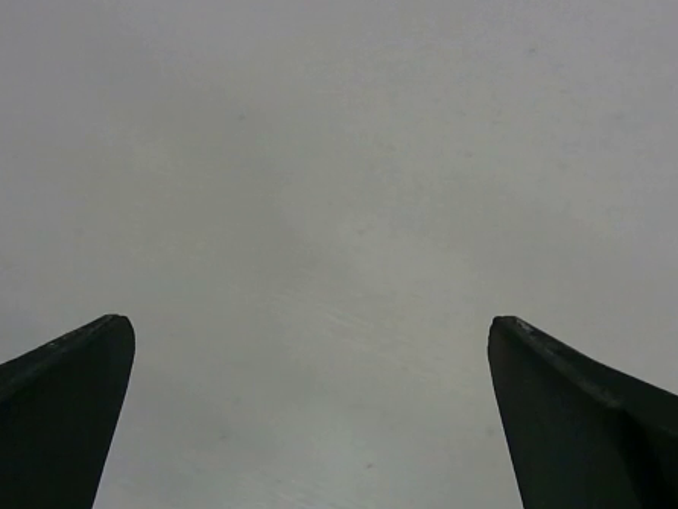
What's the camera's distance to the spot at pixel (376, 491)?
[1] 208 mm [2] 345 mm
[2] 345 mm
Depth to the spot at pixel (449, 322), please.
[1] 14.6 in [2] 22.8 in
[1] 14.6 in
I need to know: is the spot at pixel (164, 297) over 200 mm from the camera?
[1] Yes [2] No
[1] Yes
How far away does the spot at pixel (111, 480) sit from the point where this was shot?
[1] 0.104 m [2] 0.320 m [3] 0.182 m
[2] 0.320 m
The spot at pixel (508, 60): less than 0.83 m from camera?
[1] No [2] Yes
[2] Yes
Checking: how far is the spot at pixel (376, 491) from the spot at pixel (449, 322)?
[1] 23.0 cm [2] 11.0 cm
[2] 11.0 cm
